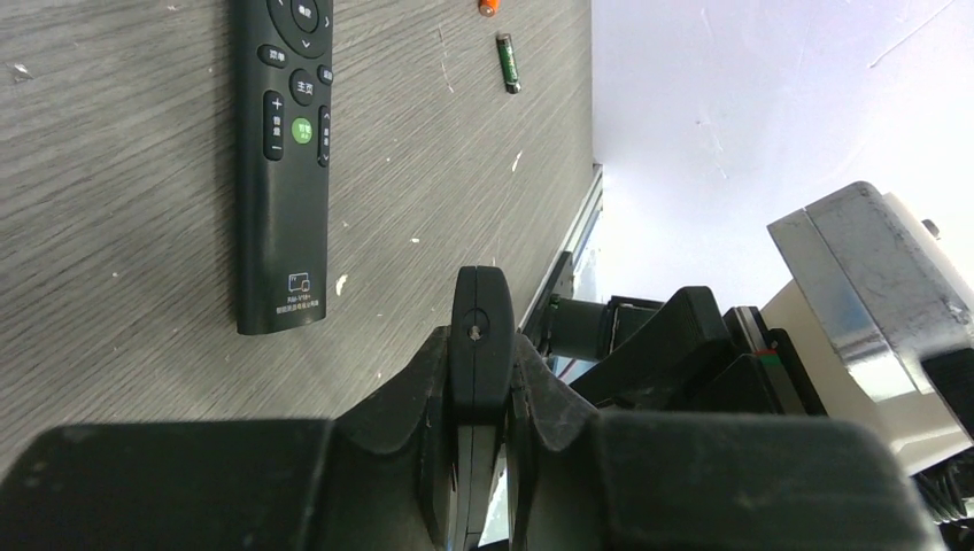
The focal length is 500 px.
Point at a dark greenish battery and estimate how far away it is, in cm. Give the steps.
Location: (505, 48)
Edges: (502, 33), (514, 93)
Size in pixels = sqrt((514 - 502)**2 + (93 - 33)**2) = 61 px
Physical size ~ 4.2 cm
Distance from the camera = focal length * physical size / size in pixels = 500 * 4.2 / 61 = 34.4 cm
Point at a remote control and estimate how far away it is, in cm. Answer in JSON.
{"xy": [281, 28], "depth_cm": 16.1}
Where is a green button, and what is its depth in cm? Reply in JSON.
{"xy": [302, 132], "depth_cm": 17.5}
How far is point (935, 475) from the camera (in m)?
0.167
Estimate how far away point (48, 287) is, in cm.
12.3
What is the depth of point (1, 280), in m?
0.114
